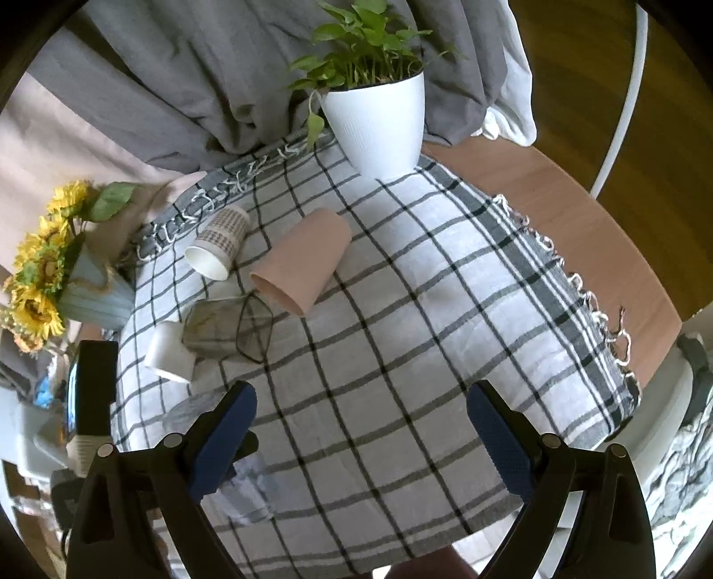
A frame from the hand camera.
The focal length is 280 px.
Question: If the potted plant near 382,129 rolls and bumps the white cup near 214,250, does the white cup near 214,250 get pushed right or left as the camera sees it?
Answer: left

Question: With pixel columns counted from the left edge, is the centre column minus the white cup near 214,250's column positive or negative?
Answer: positive

